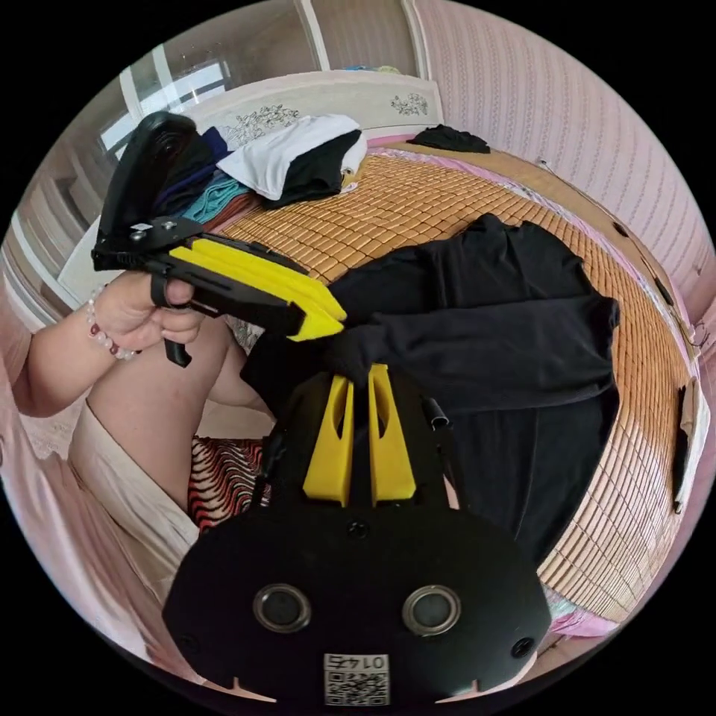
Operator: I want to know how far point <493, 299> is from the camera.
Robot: Point <493, 299> lies at roughly 22.9 cm from the camera.
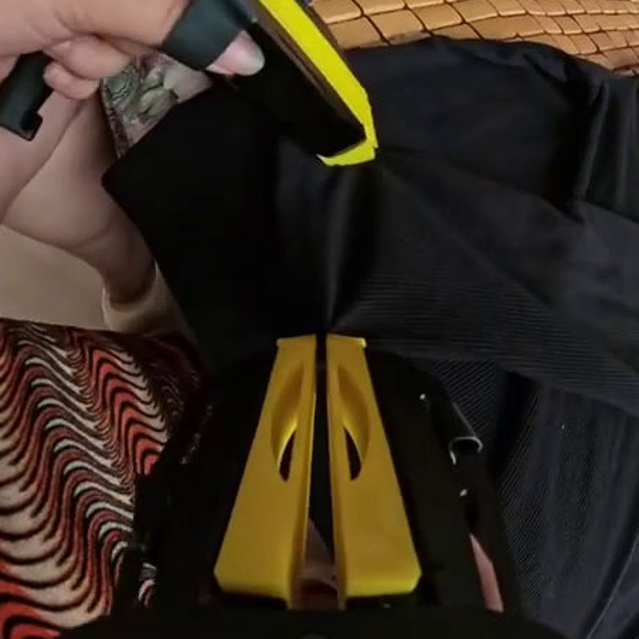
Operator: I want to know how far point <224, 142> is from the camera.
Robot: Point <224, 142> lies at roughly 18.4 cm from the camera.
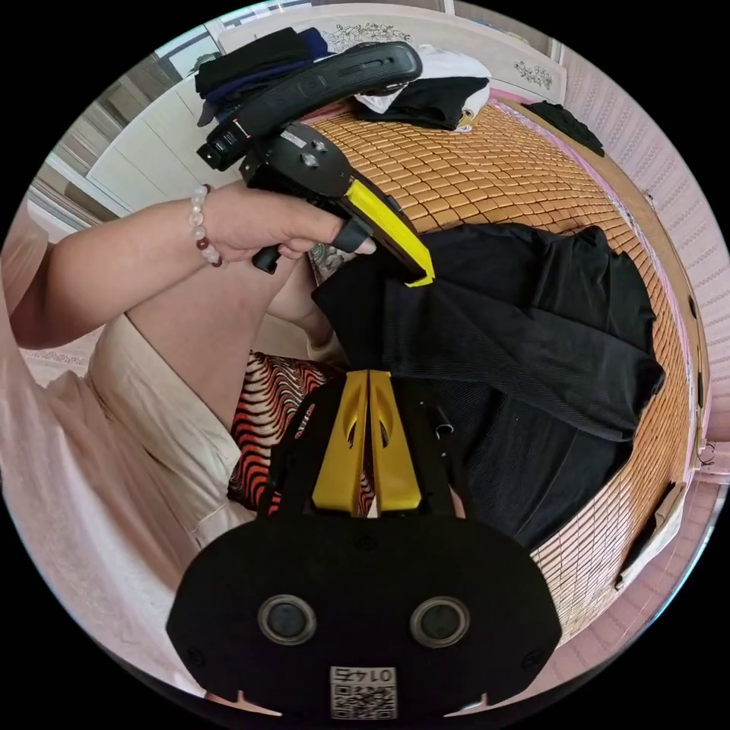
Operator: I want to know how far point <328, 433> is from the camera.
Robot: Point <328, 433> lies at roughly 7.9 cm from the camera.
